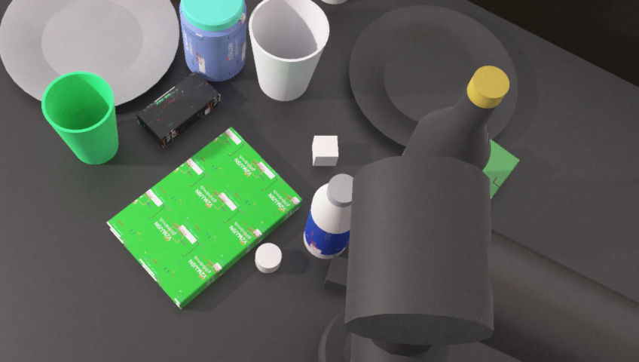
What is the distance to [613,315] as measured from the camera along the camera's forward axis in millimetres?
425

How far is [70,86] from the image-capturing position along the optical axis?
0.768 m

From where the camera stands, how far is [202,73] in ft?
2.851

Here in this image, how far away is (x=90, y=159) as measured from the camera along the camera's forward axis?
2.660 feet

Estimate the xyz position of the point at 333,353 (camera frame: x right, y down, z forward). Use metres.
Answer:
(0.015, 0.179, 0.738)

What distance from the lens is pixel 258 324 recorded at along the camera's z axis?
0.776 m

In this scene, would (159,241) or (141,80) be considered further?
(141,80)

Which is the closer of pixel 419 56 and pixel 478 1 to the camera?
pixel 419 56

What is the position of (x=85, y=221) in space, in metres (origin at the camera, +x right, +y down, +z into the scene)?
(-0.264, 0.046, 0.801)

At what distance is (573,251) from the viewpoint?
849mm

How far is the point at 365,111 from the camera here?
874 mm

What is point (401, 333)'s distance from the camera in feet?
1.386

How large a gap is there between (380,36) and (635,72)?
0.593 m

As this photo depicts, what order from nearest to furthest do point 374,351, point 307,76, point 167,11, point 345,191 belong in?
1. point 374,351
2. point 345,191
3. point 307,76
4. point 167,11

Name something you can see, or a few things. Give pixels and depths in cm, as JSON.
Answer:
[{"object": "cup", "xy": [288, 41], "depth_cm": 87.9}, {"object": "block", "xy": [337, 274], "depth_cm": 77.6}]

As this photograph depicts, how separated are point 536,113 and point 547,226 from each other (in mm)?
155

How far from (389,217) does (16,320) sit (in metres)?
0.520

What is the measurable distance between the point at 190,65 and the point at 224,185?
0.168m
